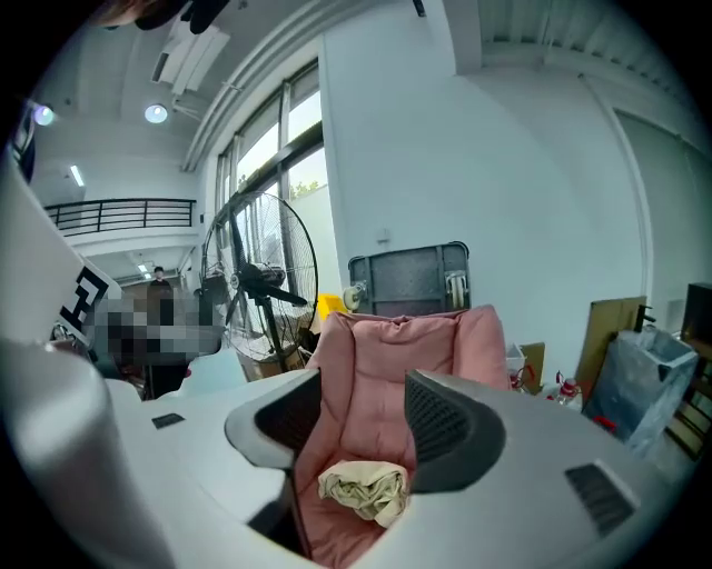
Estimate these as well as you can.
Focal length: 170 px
1. how much further is point [259, 267] than point [355, 402] from the cam
Measure in cm.
17.0
2. Work out how much farther point [497, 237] lies from the camera than point [338, 378] does. Measure in cm.
21.3
3. Where along the depth axis is the chair at pixel [378, 378], counting from the camera, in cm?
56.6
4. Need depth of point [466, 199] from the camera. Measure in cm.
83.4
5. For this image, determine the depth of point [338, 436]. Measure in cm.
47.9
6. the camera and point [336, 372] less than 100cm apart? (Y/N)
Y
7. Measure point [497, 237] to the chair at pixel [378, 378], straight line. Measure in cm.
97.7
